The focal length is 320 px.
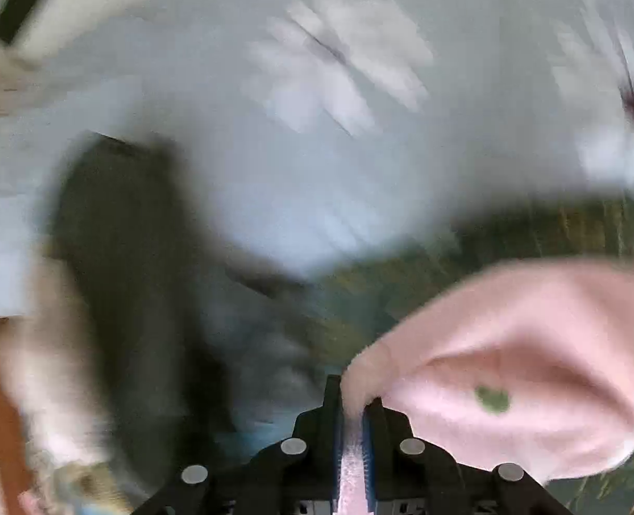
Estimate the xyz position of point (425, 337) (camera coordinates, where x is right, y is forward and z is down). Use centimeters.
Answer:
(4.3, 11.8, 3.1)

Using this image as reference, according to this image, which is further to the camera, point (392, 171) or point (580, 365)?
point (392, 171)

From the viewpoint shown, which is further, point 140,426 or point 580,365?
point 140,426

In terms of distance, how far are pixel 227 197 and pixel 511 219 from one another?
256 mm

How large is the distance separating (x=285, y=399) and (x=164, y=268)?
15.7 centimetres

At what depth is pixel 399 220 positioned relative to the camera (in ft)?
0.81

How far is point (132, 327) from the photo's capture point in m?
0.22

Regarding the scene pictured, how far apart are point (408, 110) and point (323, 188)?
0.10 metres

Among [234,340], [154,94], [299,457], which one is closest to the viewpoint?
[299,457]

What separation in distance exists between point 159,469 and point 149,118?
1.421 ft

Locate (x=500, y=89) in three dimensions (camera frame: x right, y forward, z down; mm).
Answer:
(146, 208, -146)

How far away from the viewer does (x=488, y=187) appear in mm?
226

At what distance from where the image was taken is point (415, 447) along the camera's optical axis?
0.07 m

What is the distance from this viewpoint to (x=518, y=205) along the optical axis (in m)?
0.23

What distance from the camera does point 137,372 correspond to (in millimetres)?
215

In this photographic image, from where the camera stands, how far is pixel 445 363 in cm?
12.1

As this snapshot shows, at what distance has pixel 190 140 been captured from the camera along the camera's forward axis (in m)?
0.34

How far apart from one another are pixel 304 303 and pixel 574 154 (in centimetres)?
27.4

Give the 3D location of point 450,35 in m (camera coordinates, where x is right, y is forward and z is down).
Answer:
(0.118, 0.233, -0.219)

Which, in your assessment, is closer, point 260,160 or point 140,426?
point 140,426

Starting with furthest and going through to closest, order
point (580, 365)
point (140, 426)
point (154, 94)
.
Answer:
1. point (154, 94)
2. point (140, 426)
3. point (580, 365)

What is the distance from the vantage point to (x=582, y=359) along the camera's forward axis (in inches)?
4.25

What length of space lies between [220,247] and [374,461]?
25.0 cm
